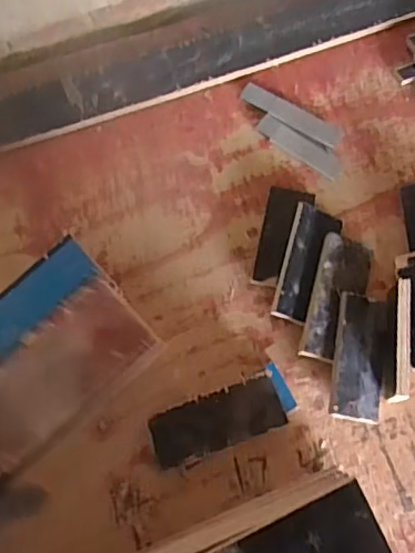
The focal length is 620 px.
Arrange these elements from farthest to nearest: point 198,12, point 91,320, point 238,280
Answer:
point 198,12 → point 238,280 → point 91,320

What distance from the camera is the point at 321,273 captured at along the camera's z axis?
74.6 cm

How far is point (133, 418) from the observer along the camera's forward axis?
737 mm

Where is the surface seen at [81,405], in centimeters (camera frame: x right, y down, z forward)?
(-10.0, 10.2, 50.1)

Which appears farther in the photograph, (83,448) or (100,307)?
(83,448)

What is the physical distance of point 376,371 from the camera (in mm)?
728

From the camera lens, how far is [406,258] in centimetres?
75.3

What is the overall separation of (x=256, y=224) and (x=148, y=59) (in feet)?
0.92

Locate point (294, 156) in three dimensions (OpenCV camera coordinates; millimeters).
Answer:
(116, -159, 816)

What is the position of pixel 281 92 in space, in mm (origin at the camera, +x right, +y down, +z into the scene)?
(101, -253, 842)

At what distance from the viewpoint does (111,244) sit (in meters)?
0.80

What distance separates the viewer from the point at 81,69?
851 millimetres

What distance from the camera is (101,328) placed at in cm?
49.4

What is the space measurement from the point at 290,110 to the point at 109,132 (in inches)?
9.64

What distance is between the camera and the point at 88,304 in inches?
19.59

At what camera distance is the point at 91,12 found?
86.6 centimetres

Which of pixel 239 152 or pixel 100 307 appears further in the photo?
pixel 239 152

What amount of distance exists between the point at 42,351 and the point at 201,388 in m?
0.29

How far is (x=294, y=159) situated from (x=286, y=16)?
0.716ft

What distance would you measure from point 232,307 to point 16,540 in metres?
0.36

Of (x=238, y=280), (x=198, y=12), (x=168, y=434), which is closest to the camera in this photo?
(x=168, y=434)

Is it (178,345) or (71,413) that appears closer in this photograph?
(71,413)

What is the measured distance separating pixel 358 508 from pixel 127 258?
0.42 m
